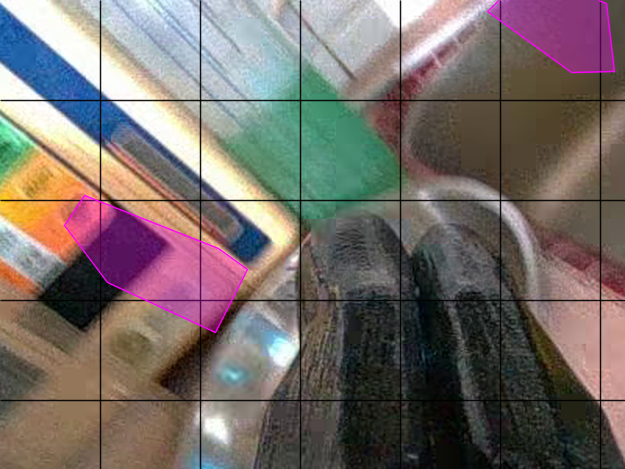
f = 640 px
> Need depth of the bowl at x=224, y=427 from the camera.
It's about 25.7 centimetres away.
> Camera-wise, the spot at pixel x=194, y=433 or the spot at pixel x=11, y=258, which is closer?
Pretty sure it's the spot at pixel x=194, y=433.
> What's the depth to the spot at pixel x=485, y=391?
Somewhere near 6.3 centimetres.
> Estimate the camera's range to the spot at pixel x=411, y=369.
The camera is 6.4 centimetres from the spot at pixel x=411, y=369.
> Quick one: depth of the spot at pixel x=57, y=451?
The spot at pixel x=57, y=451 sits about 27.0 centimetres away.
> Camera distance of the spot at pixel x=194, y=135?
Somewhere near 29.9 centimetres.
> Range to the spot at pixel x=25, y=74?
26.7 centimetres or so.
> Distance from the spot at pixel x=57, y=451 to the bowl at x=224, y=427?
~7.3 centimetres
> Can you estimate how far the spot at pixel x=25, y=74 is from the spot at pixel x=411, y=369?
About 25.4 centimetres, straight-line.
